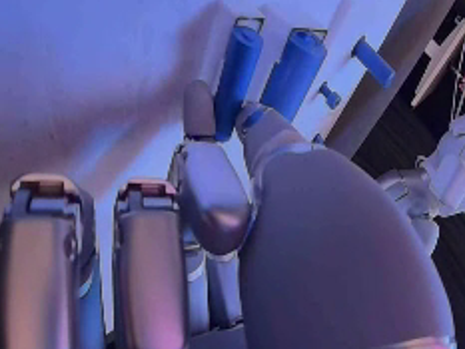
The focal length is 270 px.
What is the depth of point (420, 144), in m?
1.923
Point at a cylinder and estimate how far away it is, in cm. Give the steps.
Pixel: (290, 80)
Opposite edges: (275, 64), (309, 80)
Size in the image = sqrt((309 - 275)^2 + (80 - 64)^2) = 38 px
Physical size: about 2.0 cm
Distance from the camera = focal length * physical size / size in the image = 270 * 2.0 / 38 = 14.2 cm
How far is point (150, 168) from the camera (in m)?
0.152
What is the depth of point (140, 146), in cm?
13.5
